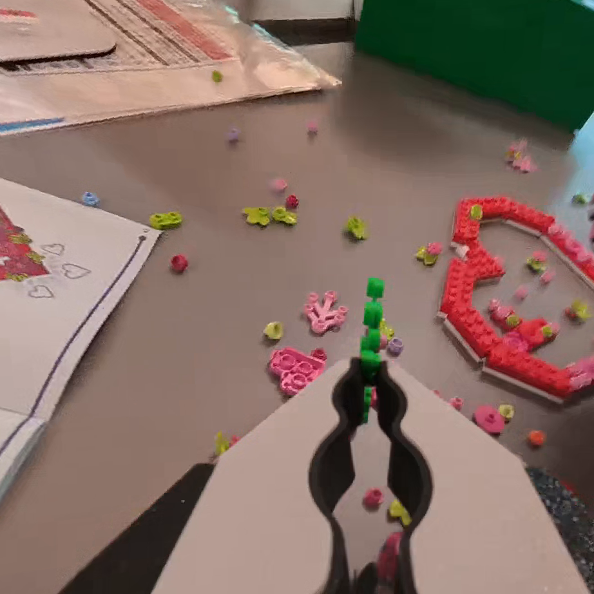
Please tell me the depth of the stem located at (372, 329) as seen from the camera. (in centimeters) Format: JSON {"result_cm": 14.2}
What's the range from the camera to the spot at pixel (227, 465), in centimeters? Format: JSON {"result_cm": 9.3}
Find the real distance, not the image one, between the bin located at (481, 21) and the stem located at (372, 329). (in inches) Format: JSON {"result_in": 20.0}
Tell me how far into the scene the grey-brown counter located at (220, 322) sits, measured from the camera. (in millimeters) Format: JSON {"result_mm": 248}
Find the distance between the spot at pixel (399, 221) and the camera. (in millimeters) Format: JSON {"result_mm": 358}
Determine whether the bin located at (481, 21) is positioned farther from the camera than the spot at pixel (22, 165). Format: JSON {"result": true}
